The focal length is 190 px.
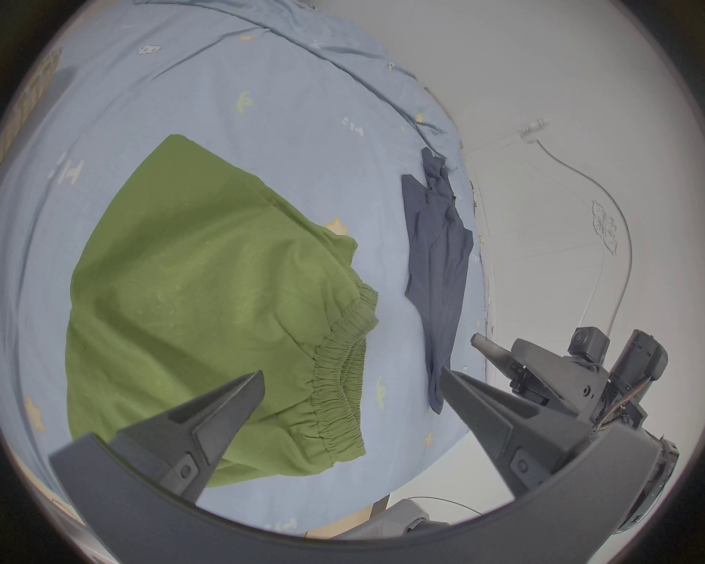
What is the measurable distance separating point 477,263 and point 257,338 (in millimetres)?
757

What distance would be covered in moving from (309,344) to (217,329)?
0.262ft

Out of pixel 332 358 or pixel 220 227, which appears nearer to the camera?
pixel 220 227

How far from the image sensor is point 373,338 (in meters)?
0.26

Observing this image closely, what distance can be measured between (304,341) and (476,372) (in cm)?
64.4

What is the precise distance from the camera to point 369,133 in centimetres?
33.0

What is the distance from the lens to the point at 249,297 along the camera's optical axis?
13.9 cm

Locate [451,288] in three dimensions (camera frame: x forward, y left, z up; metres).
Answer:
(0.430, -0.241, -0.014)

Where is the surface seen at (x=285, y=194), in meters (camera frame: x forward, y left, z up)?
(0.202, 0.077, 0.102)

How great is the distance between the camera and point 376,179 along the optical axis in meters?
0.32

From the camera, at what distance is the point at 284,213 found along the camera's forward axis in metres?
0.16

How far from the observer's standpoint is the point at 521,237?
24.12 inches

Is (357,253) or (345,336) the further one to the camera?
(357,253)

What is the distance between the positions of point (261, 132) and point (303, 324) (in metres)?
0.24

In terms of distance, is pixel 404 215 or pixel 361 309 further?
pixel 404 215

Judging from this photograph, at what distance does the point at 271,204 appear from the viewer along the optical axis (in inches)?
6.14

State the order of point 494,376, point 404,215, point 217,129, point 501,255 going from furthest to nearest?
point 501,255 > point 494,376 > point 404,215 > point 217,129

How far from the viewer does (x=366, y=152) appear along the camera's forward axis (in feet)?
1.02

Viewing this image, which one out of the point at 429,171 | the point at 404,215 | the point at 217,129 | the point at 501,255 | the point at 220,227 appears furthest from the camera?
the point at 501,255

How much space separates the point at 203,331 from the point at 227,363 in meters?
0.03

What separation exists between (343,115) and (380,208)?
0.660 ft

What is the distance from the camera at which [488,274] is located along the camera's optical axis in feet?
2.29

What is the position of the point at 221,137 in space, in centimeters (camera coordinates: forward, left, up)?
(15.5, 14.7, 16.4)
